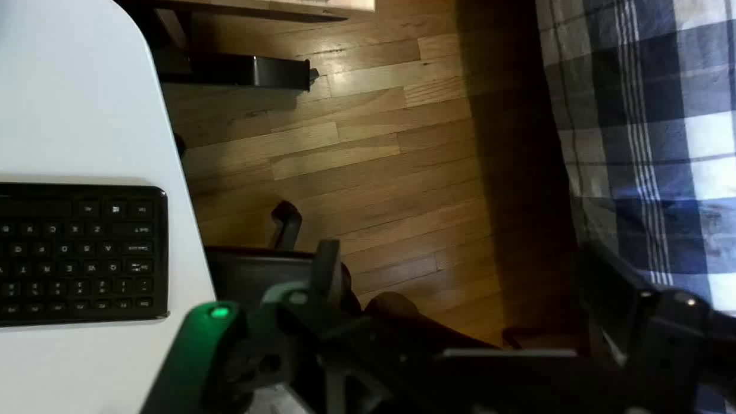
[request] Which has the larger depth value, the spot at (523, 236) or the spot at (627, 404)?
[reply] the spot at (523, 236)
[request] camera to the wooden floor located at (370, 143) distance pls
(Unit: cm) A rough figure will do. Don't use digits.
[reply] one hundred twenty-nine centimetres
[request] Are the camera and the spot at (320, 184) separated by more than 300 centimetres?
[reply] no
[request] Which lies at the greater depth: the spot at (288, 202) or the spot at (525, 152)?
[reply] the spot at (525, 152)
